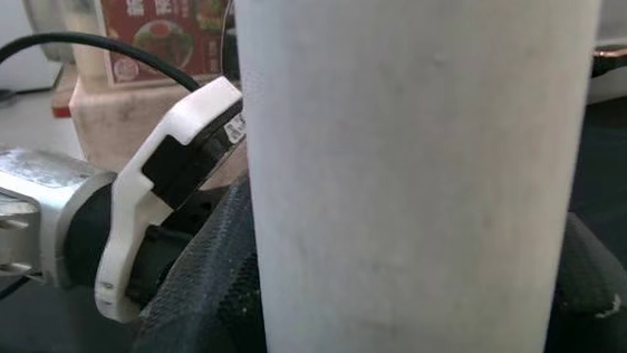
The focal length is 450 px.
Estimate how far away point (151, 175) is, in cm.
17.4
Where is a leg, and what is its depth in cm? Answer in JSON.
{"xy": [426, 135], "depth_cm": 5.2}
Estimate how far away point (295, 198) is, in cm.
5.4
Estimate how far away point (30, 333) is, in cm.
26.2
